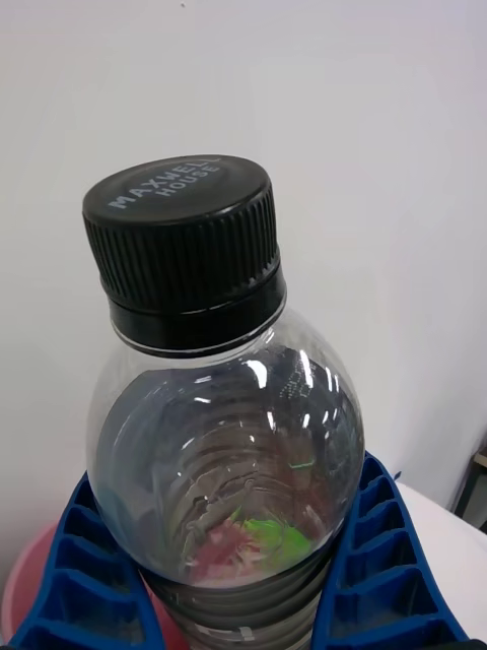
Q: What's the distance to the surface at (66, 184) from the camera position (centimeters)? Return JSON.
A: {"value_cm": 24.1}
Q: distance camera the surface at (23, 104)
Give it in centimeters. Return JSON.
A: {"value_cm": 21.5}
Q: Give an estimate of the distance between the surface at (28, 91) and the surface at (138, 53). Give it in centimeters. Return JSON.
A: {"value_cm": 7.2}
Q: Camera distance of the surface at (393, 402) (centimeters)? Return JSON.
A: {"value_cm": 67.7}
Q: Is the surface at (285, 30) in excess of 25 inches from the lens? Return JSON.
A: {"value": false}
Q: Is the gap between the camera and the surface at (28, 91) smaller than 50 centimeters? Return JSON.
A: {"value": true}
